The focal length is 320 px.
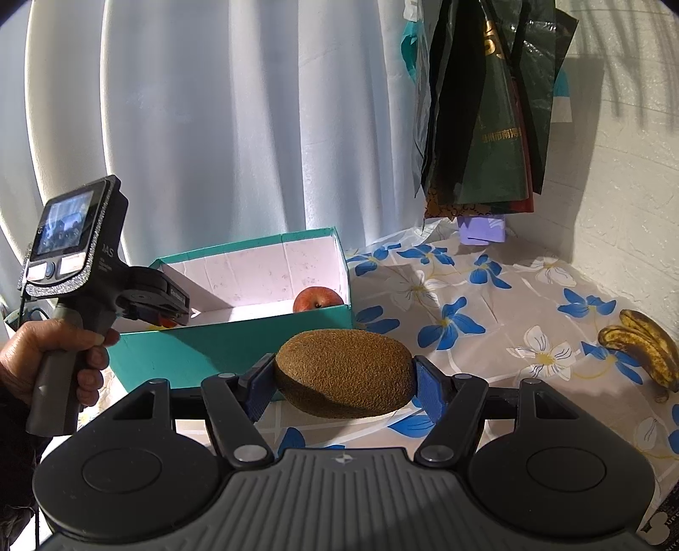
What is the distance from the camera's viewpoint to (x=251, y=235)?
559 millimetres

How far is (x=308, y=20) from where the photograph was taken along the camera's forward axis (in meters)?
0.39

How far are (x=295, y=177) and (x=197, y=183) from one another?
17.4cm

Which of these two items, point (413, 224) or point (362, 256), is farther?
point (413, 224)

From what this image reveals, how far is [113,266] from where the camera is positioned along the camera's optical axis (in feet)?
0.56

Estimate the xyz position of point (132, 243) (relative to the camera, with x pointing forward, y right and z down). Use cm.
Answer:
(45.1, -36.0, -7.2)

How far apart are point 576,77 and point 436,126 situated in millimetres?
302

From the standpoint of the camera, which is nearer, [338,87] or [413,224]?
[338,87]

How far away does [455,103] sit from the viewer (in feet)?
1.07

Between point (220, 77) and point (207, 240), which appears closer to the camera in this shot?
point (220, 77)

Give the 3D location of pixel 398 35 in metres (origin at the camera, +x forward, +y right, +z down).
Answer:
(0.425, 0.097, -0.444)

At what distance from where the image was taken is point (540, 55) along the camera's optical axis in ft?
0.81

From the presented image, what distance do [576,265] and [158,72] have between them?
2.561ft

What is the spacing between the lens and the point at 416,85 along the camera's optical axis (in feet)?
1.31

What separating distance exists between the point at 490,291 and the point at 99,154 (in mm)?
662

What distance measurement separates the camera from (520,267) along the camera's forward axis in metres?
0.49

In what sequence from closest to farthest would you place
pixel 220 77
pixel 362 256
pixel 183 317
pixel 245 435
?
pixel 245 435
pixel 183 317
pixel 220 77
pixel 362 256

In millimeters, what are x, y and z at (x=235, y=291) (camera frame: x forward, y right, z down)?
(476, -169, 10)

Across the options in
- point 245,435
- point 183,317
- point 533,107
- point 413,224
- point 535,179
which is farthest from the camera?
point 413,224

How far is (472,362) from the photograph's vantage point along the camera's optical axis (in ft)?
1.07

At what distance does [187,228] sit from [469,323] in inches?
18.60

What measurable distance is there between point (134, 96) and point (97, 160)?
0.12m

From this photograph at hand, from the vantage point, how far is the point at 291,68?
1.428 ft
